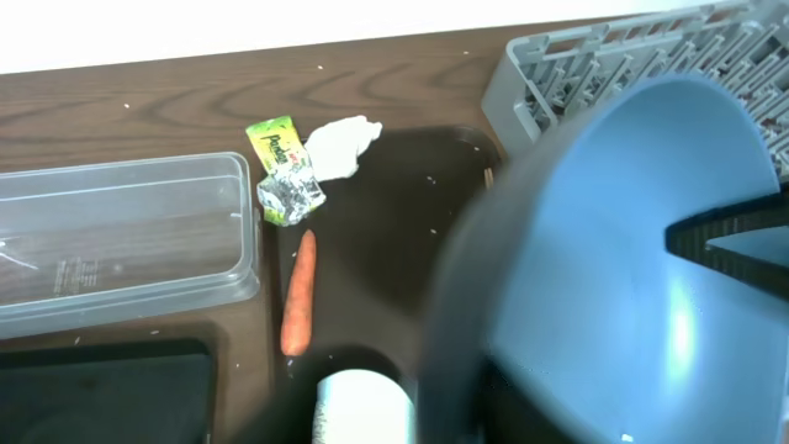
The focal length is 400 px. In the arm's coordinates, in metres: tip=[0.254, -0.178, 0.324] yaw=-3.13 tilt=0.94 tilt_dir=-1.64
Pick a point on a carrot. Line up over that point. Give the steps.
Carrot: at (297, 322)
Going straight down, the gripper lands at: (354, 412)
Offset right in the picture ≈ -0.060 m
Offset up in the picture ≈ 0.080 m
Picture right, in the arm's axes = (cos(yaw), sin(yaw)) = (cos(-3.13), sin(-3.13)) = (-1.000, -0.012)
Picture up, in the arm's axes = (-sin(yaw), cos(yaw)) = (0.012, -1.000)
Move = offset right · picture right + offset up · picture up = -0.060 · (-1.000, -0.012) + 0.080 · (0.012, -1.000) = (0.061, -0.079) m
Target = tip + move = (0.254, -0.178) + (0.061, -0.079) = (0.315, -0.257) m
Distance to move = √(0.061² + (-0.079)²) = 0.100 m
Already lined up (within 0.02 m)? 0.100 ≥ 0.02, so no
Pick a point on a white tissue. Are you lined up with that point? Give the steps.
White tissue: at (338, 142)
Going straight down, the gripper lands at: (354, 412)
Offset right in the picture ≈ -0.038 m
Offset up in the picture ≈ 0.302 m
Picture right, in the arm's axes = (cos(yaw), sin(yaw)) = (cos(-3.13), sin(-3.13)) = (-1.000, -0.012)
Picture up, in the arm's axes = (-sin(yaw), cos(yaw)) = (0.012, -1.000)
Move = offset right · picture right + offset up · picture up = -0.038 · (-1.000, -0.012) + 0.302 · (0.012, -1.000) = (0.042, -0.302) m
Target = tip + move = (0.254, -0.178) + (0.042, -0.302) = (0.296, -0.480) m
Distance to move = √(0.042² + (-0.302)²) = 0.305 m
Lined up (within 0.02 m)? 0.305 ≥ 0.02, so no
